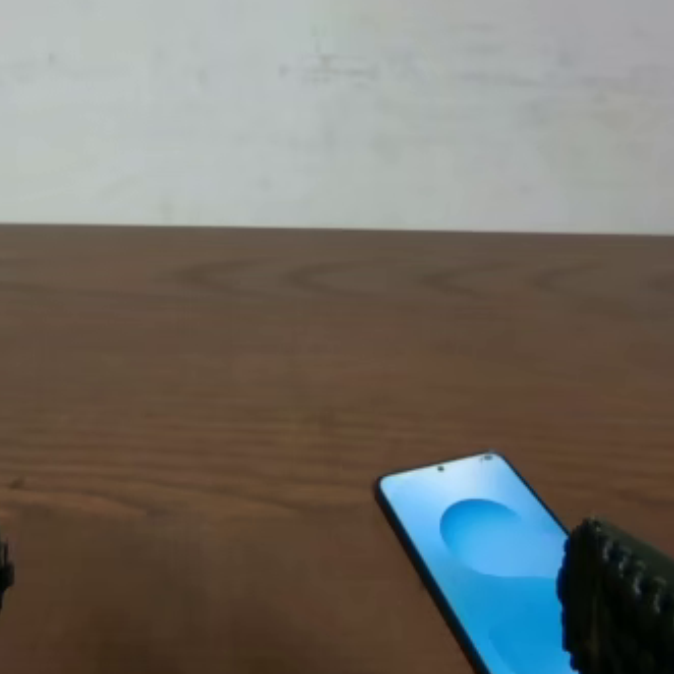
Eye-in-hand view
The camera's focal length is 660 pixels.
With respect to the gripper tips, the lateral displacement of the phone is 9.4 cm right.
